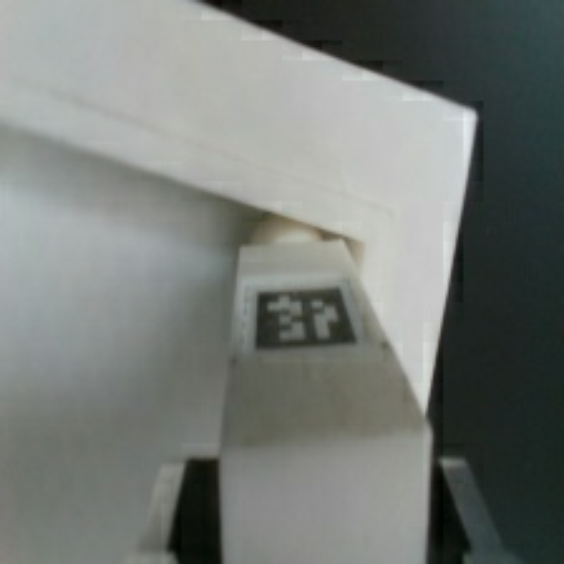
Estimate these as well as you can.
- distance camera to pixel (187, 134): 0.111 metres
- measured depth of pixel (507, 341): 0.160 metres
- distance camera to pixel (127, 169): 0.137 metres
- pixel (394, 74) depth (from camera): 0.141 metres
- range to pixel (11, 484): 0.154 metres
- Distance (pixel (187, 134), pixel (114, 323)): 0.059 metres
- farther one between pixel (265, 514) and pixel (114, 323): Pixel (114, 323)
